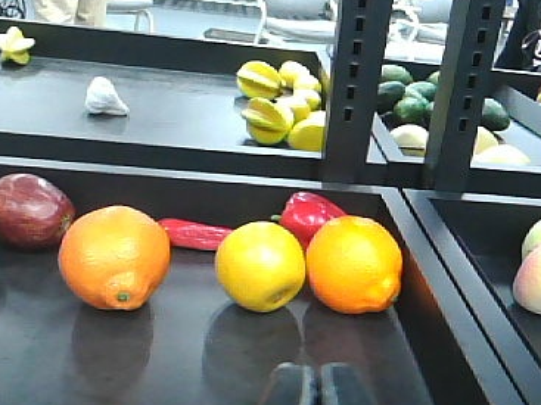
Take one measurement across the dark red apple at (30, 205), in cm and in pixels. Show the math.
Actual span ≈ 7.1 cm
Edges: (8, 240), (46, 180)
Span in the image = √((46 − 8)² + (240 − 180)²) = 71 px
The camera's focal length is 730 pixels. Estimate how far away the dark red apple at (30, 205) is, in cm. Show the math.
Distance from the camera = focal length × actual span / span in the image = 730 × 7.1 / 71 = 73.0 cm
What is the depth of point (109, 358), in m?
0.60
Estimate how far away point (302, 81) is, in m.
1.42
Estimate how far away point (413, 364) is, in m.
0.64
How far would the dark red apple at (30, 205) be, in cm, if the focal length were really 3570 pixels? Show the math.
Distance from the camera = focal length × actual span / span in the image = 3570 × 7.1 / 71 = 357.0 cm
